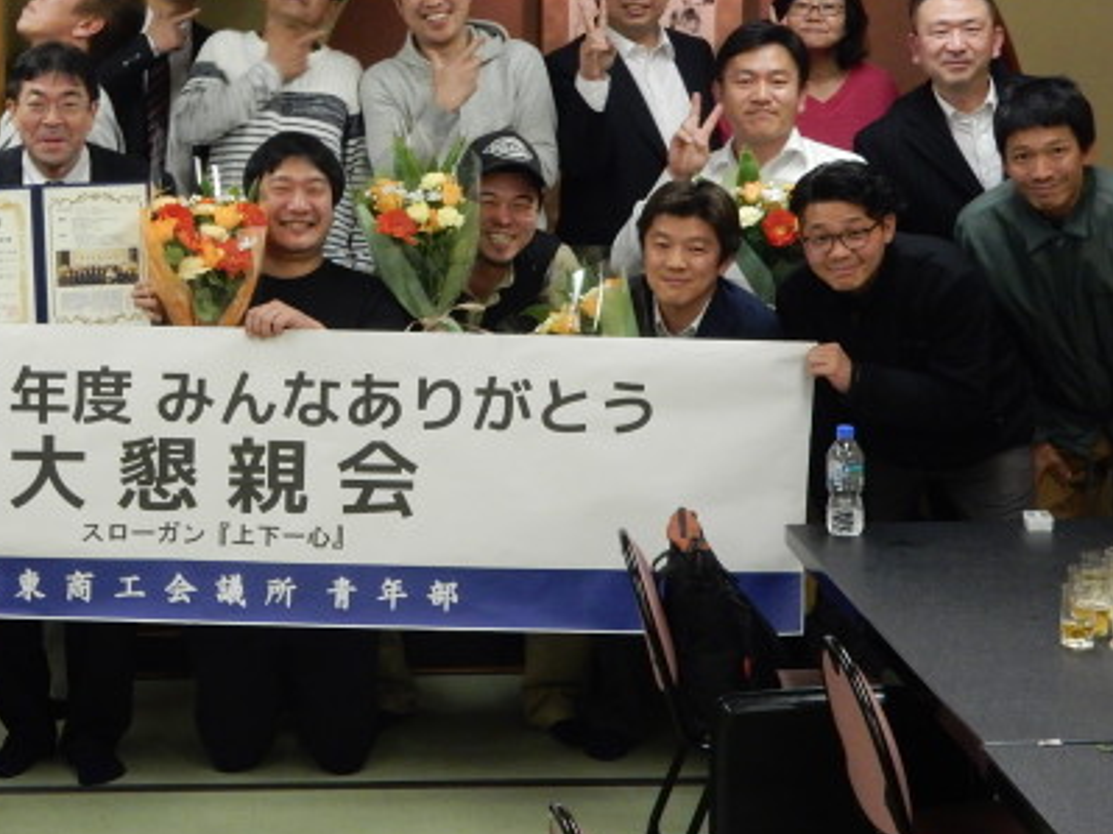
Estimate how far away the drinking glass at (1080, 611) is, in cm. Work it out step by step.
Edge pixels: (1077, 580), (1080, 651)
Physical size ≈ 11.3 cm
Apparent size = √((1080 - 1077)² + (651 - 580)²) = 71 px
Focal length ≈ 2650 px
Distance from the camera = focal length × physical size / apparent size = 2650 × 11.3 / 71 = 421.8 cm
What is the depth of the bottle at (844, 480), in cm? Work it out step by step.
Edge pixels: (845, 423), (844, 538)
Physical size ≈ 20.9 cm
Apparent size = √((845 - 844)² + (538 - 423)²) = 115 px
Distance from the camera = focal length × physical size / apparent size = 2650 × 20.9 / 115 = 481.6 cm
